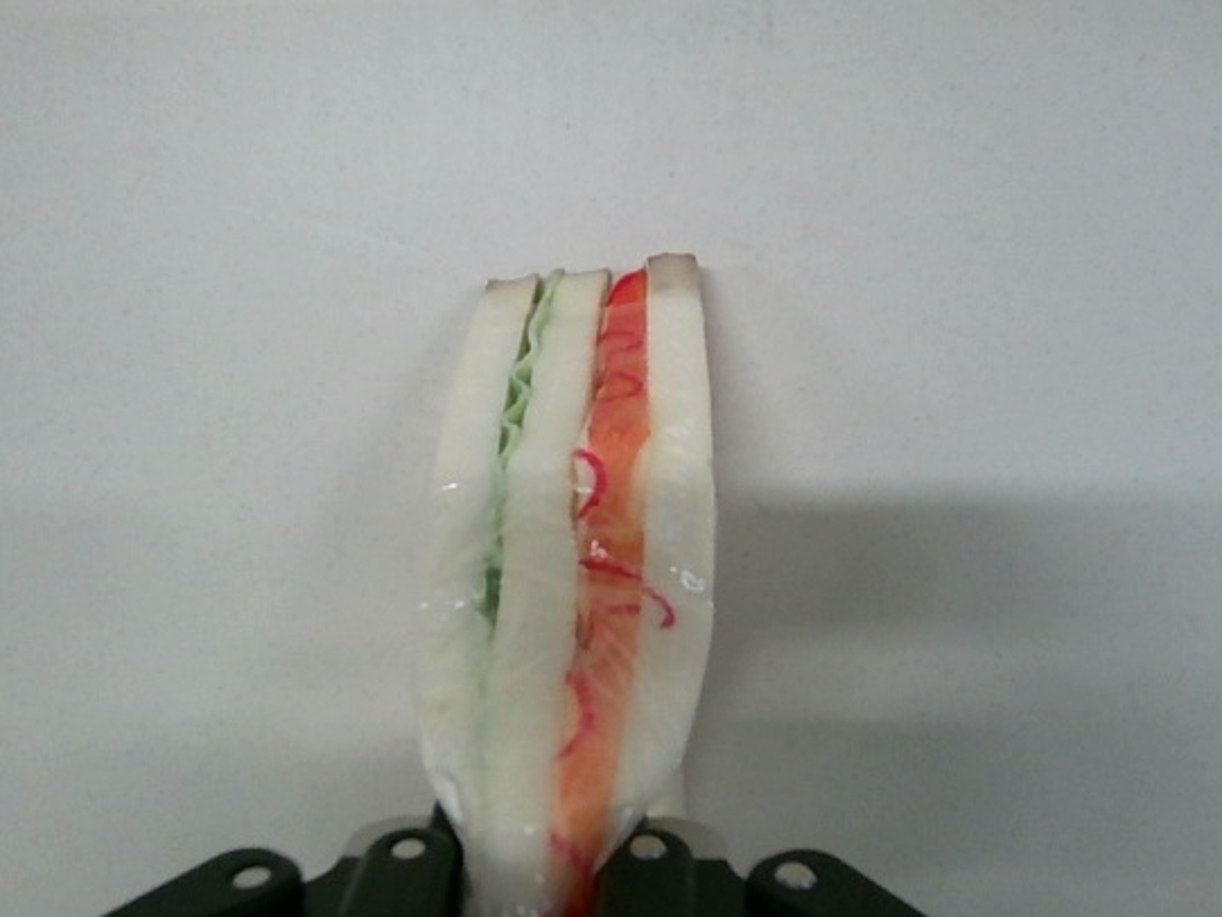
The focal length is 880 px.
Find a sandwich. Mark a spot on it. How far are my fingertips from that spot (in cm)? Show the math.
Where the fingertips would meet: at (555, 780), depth: about 16.3 cm
Sandwich: at (568, 601), depth: about 12.9 cm
Forward = object depth - fingertip depth = 12.9 - 16.3 = -3.4 cm
Right of the fingertips: about 0.4 cm
Down from the fingertips: about -3.7 cm
Total distance = sqrt(forward^2 + right^2 + down^2) = sqrt((-3.4)^2 + 0.4^2 + (-3.7)^2) = 5.0 cm
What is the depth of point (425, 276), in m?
0.20
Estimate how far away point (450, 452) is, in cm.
14.8
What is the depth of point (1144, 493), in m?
0.20
